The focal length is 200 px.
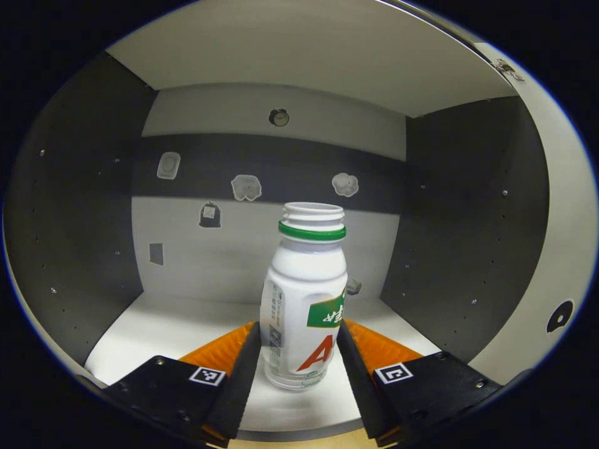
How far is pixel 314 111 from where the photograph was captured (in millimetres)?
278

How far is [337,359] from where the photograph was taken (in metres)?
0.207

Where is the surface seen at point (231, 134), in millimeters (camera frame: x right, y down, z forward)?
(-102, -155, 261)

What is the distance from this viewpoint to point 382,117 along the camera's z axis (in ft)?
0.992

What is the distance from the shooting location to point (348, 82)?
0.765 ft

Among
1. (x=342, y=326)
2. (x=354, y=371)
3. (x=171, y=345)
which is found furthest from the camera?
(x=171, y=345)

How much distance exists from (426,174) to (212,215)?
361 millimetres

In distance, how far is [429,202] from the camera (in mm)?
279

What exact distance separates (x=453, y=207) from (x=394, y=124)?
0.214 m

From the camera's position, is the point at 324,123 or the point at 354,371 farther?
the point at 324,123

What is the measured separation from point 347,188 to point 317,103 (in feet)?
0.575

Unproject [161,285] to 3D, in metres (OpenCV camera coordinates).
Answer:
(-0.258, 0.128, 0.292)

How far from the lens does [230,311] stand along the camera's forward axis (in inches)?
11.98

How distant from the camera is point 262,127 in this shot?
269 mm

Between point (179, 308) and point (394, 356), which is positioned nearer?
point (394, 356)

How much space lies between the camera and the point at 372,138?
1.011 ft

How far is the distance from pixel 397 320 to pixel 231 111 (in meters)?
0.499
